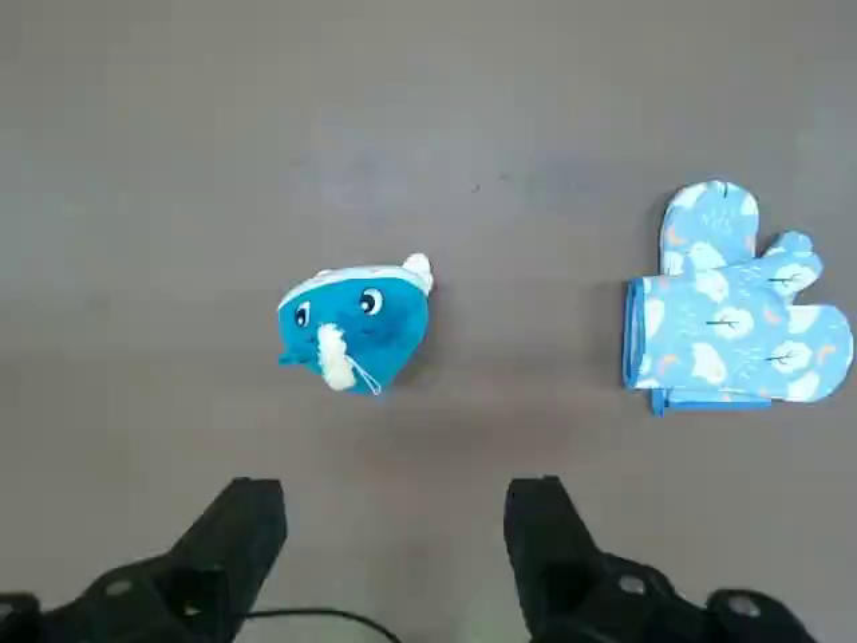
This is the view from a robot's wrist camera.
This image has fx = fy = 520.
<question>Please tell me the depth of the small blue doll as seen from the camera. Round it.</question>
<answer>43 centimeters or so.</answer>
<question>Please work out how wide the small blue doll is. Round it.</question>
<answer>Approximately 14 centimeters.</answer>
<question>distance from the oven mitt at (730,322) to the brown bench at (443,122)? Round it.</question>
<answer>~39 centimeters</answer>
